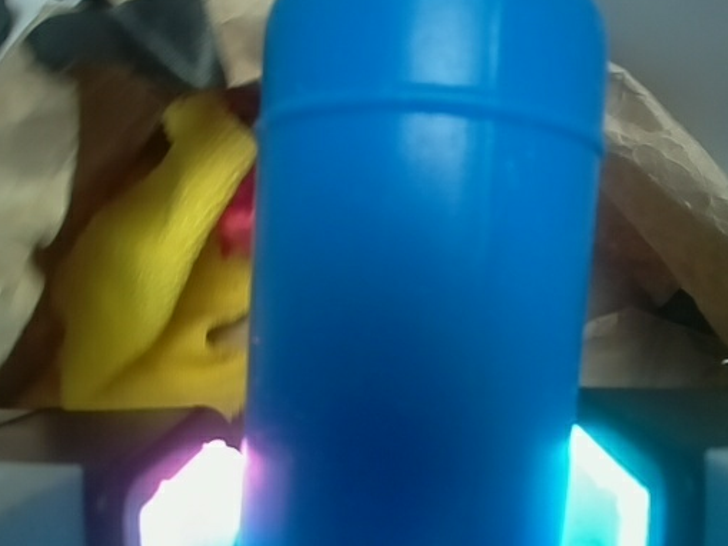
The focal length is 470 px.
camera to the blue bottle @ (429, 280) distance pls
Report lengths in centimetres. Roughly 5.8 cm from the viewpoint.
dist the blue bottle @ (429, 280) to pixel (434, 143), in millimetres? Roughly 17 mm.
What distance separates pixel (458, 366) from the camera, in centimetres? Around 5.8 cm.
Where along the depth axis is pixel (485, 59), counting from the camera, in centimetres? It's roughly 5.7 cm from the lens.
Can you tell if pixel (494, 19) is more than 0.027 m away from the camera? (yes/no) yes
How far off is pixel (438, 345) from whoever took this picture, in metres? Looks like 0.058 m.
